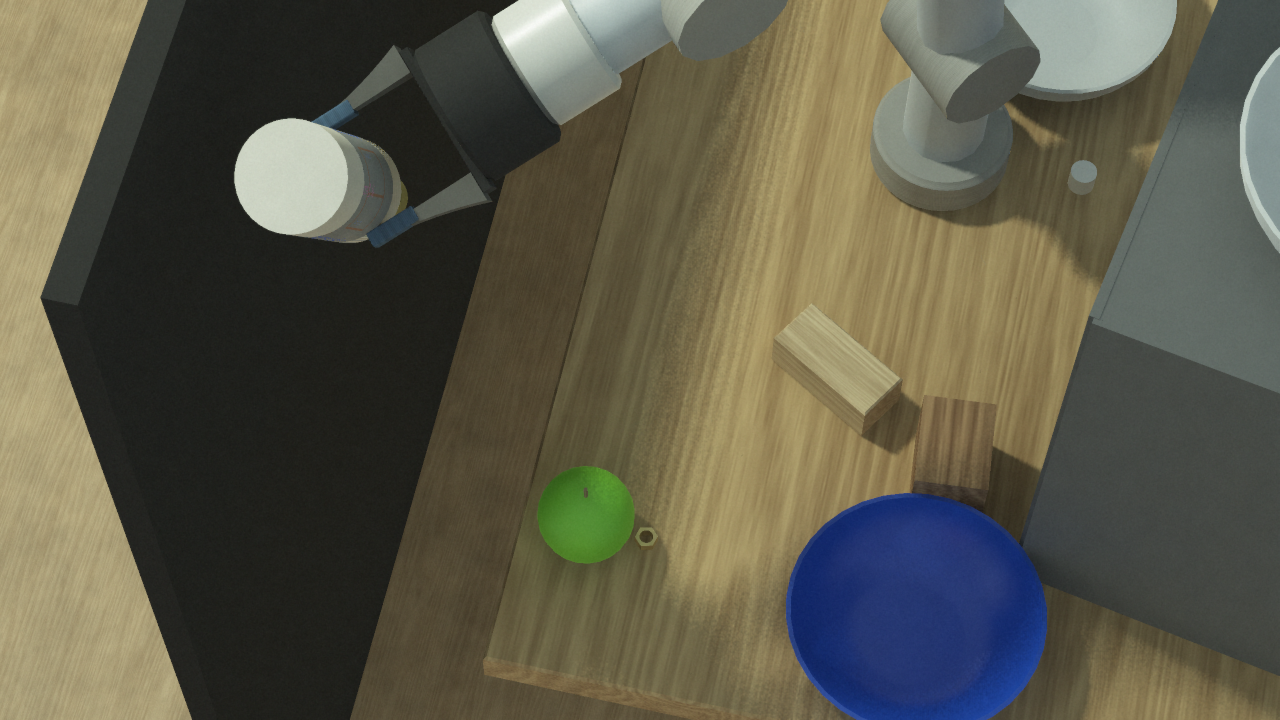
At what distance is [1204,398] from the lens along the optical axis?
5.262ft

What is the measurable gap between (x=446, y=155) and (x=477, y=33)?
0.902m

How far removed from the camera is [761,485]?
191.4 cm

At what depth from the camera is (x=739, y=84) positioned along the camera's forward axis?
205.3 centimetres

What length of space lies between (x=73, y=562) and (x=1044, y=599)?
112.3 cm

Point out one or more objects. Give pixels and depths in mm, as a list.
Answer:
- nut [646, 532]: 1894 mm
- block [836, 369]: 1916 mm

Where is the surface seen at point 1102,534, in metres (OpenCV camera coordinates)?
(0.280, 0.106, 1.792)

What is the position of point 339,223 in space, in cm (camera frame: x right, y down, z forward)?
(-15.8, -7.2, 155.8)

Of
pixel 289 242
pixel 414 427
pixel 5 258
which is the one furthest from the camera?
pixel 5 258

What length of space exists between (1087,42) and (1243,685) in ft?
1.576

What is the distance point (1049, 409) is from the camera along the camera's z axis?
1.941 metres

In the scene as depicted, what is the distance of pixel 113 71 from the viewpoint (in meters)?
2.899

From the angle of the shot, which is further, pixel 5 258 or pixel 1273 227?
pixel 5 258

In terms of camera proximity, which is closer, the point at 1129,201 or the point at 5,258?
the point at 1129,201

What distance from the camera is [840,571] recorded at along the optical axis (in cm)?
187.1

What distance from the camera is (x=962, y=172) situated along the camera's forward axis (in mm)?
1982

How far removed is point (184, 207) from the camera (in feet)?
5.516

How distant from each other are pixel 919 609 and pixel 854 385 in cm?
15.2
